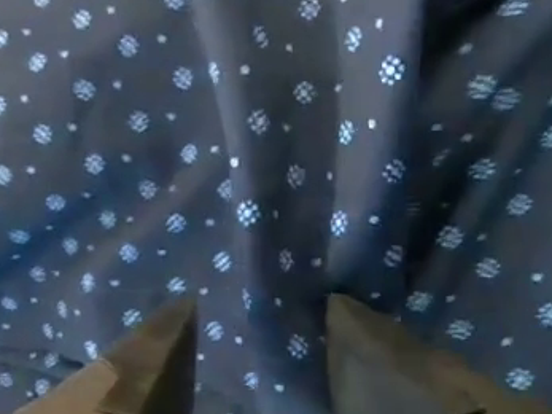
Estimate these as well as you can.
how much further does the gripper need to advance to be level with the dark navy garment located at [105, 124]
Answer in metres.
That'd be 0.029 metres.
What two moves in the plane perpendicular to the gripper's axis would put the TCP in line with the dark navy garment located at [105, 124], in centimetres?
It's 3.8 centimetres to the left and 3.7 centimetres up.
